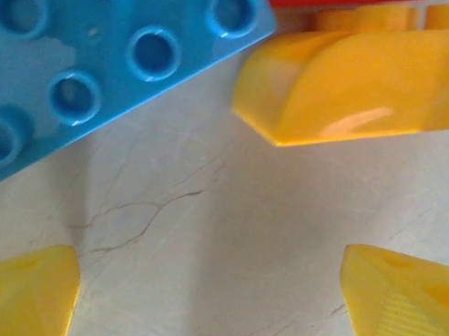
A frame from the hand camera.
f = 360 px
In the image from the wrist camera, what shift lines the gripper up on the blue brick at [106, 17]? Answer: Left 1.8 cm, up 6.3 cm.
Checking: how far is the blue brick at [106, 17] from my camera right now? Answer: Approx. 6.1 cm.
